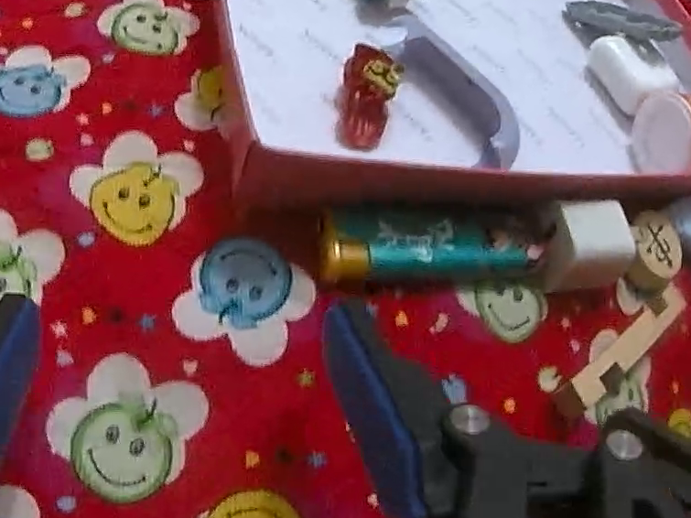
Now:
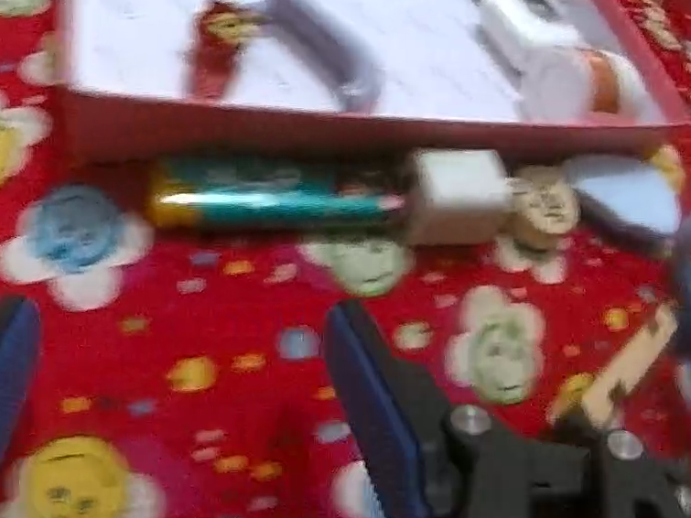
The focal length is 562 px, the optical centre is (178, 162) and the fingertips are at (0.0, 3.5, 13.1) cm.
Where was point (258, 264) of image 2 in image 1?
[416, 314]
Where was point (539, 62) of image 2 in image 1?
[647, 108]
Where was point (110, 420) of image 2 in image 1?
[286, 474]
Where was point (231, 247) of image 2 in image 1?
[391, 299]
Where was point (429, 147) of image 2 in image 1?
[568, 200]
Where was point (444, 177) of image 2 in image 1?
[582, 229]
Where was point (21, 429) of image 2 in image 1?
[199, 486]
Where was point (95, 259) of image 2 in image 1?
[267, 313]
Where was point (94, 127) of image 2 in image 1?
[270, 182]
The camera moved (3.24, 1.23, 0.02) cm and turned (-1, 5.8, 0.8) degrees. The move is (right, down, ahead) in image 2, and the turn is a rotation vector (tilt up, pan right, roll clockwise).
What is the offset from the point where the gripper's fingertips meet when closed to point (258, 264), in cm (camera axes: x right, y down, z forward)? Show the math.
Match in image 1: (416, 314)
Lens distortion: too large to triangulate
Depth by eye ≈ 15.6 cm
Right of the camera = (x - centre x) × depth / focal length = (258 - 178) × 15.6 / 562 = 2.2 cm
Down from the camera = (y - centre y) × depth / focal length = (264 - 162) × 15.6 / 562 = 2.8 cm
Offset = (right, down, depth) - fingertips = (2.2, 2.8, 15.6) - (0.0, 3.5, 13.1) = (2.2, -0.7, 2.5) cm
Between the fingers? no
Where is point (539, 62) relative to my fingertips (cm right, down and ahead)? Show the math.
Match in image 1: (647, 108)
Lens distortion: significant, but it mostly cancels in the depth
Without the rotation = (647, 108) rotated by (1, -5.8, -0.8) degrees = (558, 97)
Parallax in y = 97 - 62 = 35 px
Pixels from centre = 97 - 162 = -65 px
Depth = (focal length × move down - pixels from centre × move ahead) / parallax = (562 × 1.23 - (-65) × 0.02) / 35 = (691.26 - (-1.3)) / 35 = 692.56 / 35 = 19.8 cm
Right of the camera ≈ 15.2 cm
Down from the camera ≈ -4.2 cm
Offset = (right, down, depth) - fingertips = (15.2, -4.2, 19.8) - (0.0, 3.5, 13.1) = (15.2, -7.7, 6.7) cm
Between the fingers? no
